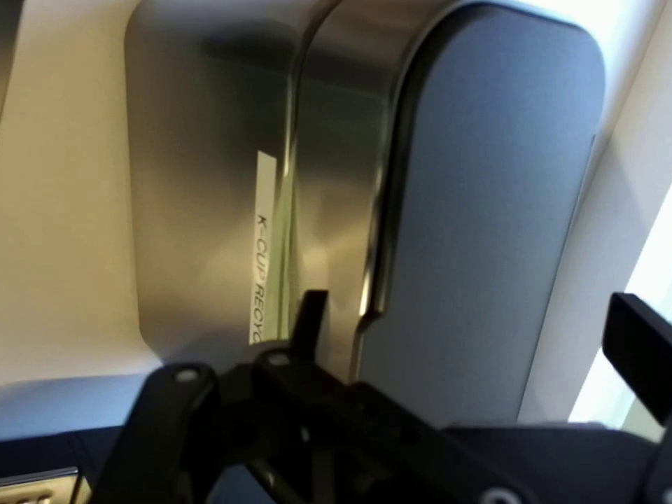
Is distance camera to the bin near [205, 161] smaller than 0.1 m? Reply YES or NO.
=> NO
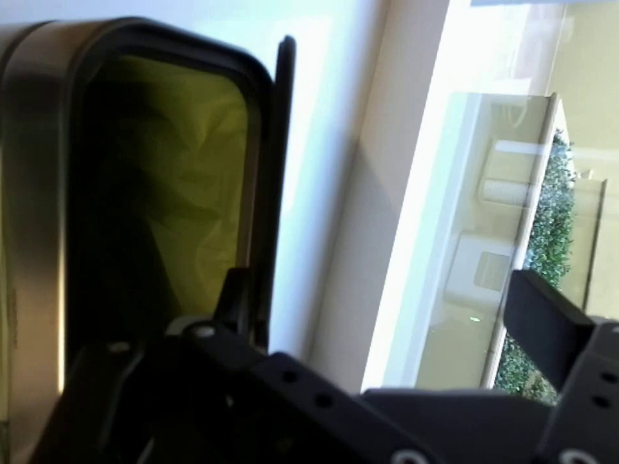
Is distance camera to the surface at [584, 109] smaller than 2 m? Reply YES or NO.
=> NO
